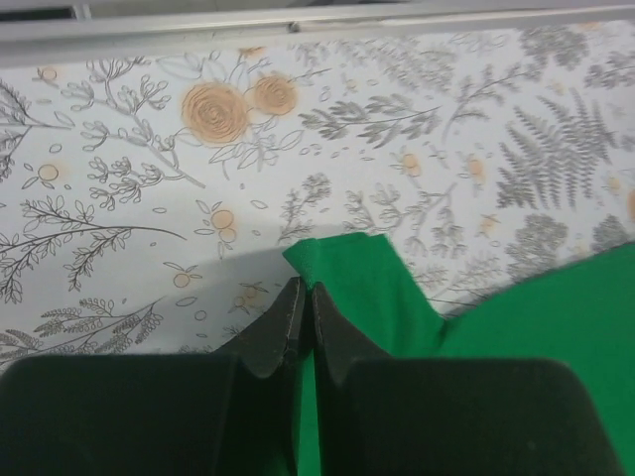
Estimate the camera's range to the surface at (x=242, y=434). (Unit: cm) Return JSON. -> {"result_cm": 4.0}
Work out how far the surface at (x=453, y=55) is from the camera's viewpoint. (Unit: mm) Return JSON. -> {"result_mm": 302}
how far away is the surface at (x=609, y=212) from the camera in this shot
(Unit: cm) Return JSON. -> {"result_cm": 34.2}
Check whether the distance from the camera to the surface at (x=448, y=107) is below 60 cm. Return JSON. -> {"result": true}
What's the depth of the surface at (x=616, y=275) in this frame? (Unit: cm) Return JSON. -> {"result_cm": 32.4}
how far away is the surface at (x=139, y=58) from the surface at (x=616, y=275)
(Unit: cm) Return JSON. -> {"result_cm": 39.6}
